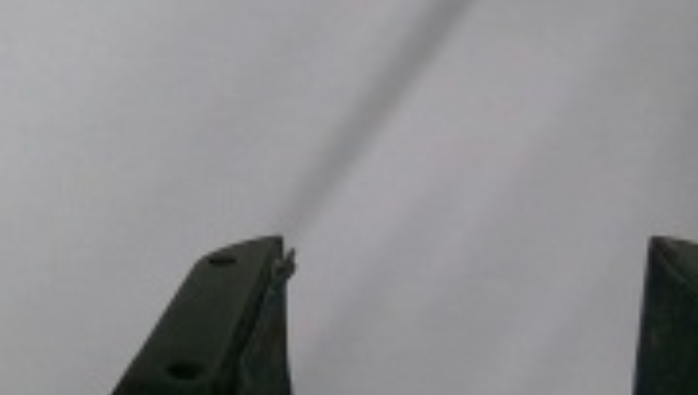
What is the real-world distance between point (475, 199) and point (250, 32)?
68mm

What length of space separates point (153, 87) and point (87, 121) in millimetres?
18

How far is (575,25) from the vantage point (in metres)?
0.212

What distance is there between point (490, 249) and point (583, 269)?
0.023m

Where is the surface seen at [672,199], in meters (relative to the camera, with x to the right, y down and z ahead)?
(0.079, 0.000, 0.201)

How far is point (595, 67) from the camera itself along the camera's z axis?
0.687ft

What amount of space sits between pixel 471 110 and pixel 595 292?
5.3 centimetres

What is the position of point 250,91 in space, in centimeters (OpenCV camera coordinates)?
(-2.3, -2.5, 21.0)

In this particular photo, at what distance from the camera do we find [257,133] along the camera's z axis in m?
0.207

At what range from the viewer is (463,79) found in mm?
210

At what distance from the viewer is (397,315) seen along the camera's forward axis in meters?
0.196

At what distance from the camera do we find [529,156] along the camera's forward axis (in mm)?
204

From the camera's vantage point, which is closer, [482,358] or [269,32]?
[482,358]

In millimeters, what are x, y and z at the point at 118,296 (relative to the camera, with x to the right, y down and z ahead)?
(-53, 23, 199)

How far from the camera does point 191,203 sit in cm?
20.4

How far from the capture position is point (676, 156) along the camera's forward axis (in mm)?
204

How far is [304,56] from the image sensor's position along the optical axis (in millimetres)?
212

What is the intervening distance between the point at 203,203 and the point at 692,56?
12.5cm

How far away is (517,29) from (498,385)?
8.8 cm
